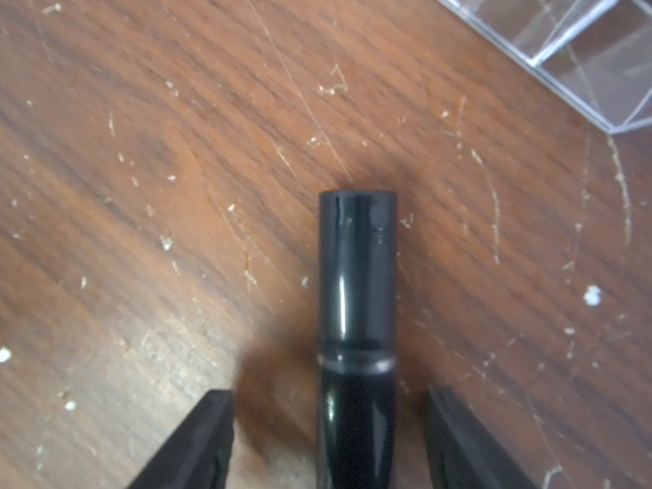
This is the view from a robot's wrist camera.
**Question:** How far are the fingers' ends from the glossy black lipstick tube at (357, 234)? Round it. Tell me briefly.
**Answer:** About 5 cm.

